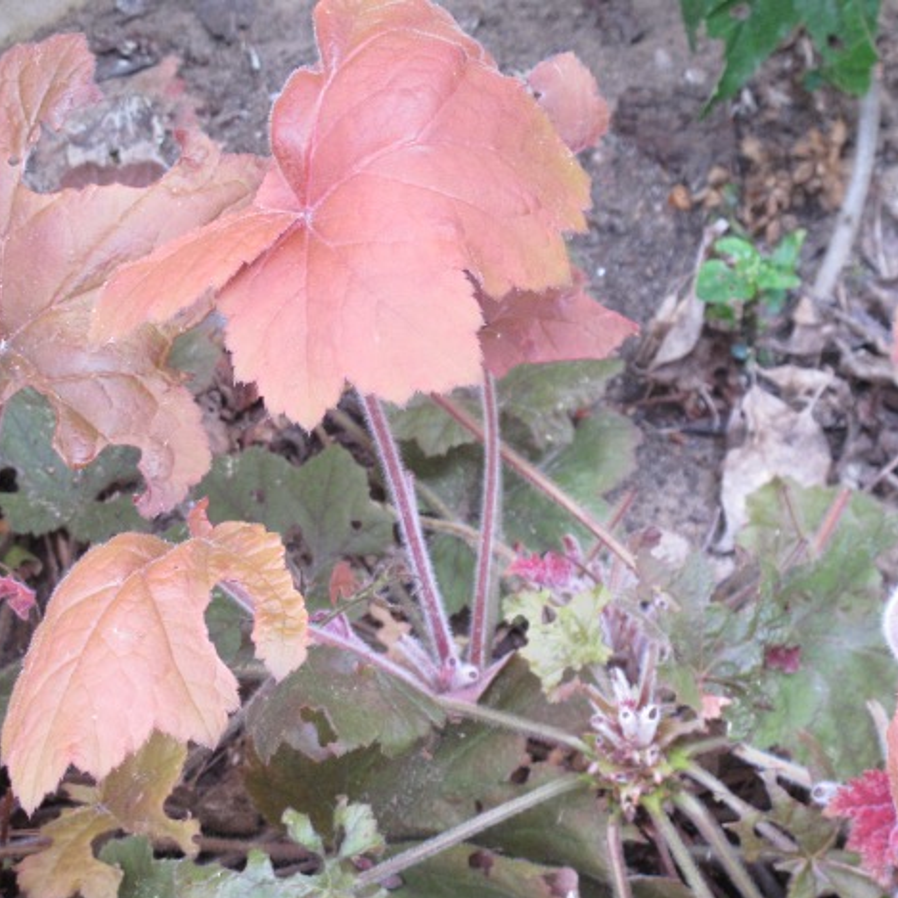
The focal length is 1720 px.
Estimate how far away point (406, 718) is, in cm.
40.2
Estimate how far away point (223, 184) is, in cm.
38.0
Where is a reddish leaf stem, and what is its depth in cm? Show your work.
Location: (485, 537)
Edges: (481, 671), (493, 376)
Apparent span = sqrt((493 - 481)**2 + (671 - 376)**2) = 295 px
Actual span ~ 7.6 cm
Distance = focal length * actual span / apparent span = 1720 * 7.6 / 295 = 44.3 cm
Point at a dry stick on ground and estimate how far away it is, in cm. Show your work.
Location: (853, 194)
Edges: (824, 303), (881, 71)
Apparent span = sqrt((881 - 824)**2 + (303 - 71)**2) = 239 px
Actual span ~ 7.7 cm
Distance = focal length * actual span / apparent span = 1720 * 7.7 / 239 = 55.4 cm
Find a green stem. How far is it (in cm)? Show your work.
Location: (466, 830)
Edges: (355, 885), (581, 776)
Apparent span = sqrt((581 - 355)**2 + (885 - 776)**2) = 251 px
Actual span ~ 5.9 cm
Distance = focal length * actual span / apparent span = 1720 * 5.9 / 251 = 40.4 cm
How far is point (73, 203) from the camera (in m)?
0.383
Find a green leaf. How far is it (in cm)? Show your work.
Location: (820, 623)
Edges: (816, 489), (839, 776)
Apparent span = sqrt((839 - 816)**2 + (776 - 489)**2) = 288 px
Actual span ~ 7.4 cm
Distance = focal length * actual span / apparent span = 1720 * 7.4 / 288 = 44.2 cm
